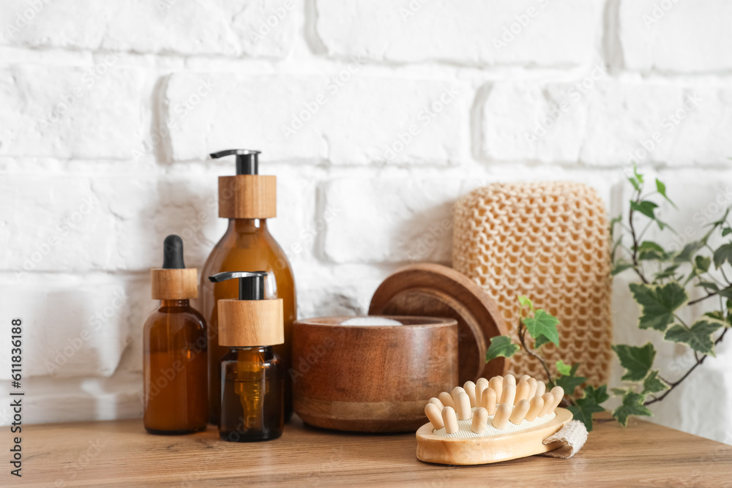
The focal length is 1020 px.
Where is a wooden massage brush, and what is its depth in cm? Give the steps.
Pixel: (491, 421)
Edges: (416, 437), (567, 410)
Span in the image = sqrt((567 - 416)**2 + (437 - 410)**2) = 153 px
Physical span ~ 8.8 cm
Distance from the camera = focal length * physical span / span in the image = 1020 * 8.8 / 153 = 58.7 cm
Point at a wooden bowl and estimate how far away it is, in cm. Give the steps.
Pixel: (371, 372)
Edges: (293, 382), (456, 361)
Span in the image = sqrt((456 - 293)**2 + (382 - 361)**2) = 164 px
Physical span ~ 10.0 cm
Distance from the camera = focal length * physical span / span in the image = 1020 * 10.0 / 164 = 62.2 cm
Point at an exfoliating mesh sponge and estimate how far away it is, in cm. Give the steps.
Pixel: (543, 265)
Edges: (495, 184), (607, 376)
Span in the image = sqrt((607 - 495)**2 + (376 - 184)**2) = 222 px
Physical span ~ 15.6 cm
Distance from the camera = focal length * physical span / span in the image = 1020 * 15.6 / 222 = 71.7 cm
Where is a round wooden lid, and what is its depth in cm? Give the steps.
Pixel: (449, 304)
Edges: (392, 273), (506, 360)
Span in the image = sqrt((506 - 392)**2 + (360 - 273)**2) = 143 px
Physical span ~ 9.5 cm
Distance from the camera = focal length * physical span / span in the image = 1020 * 9.5 / 143 = 67.8 cm
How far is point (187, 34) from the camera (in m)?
0.701
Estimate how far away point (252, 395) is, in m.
0.617
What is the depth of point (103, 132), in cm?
69.1
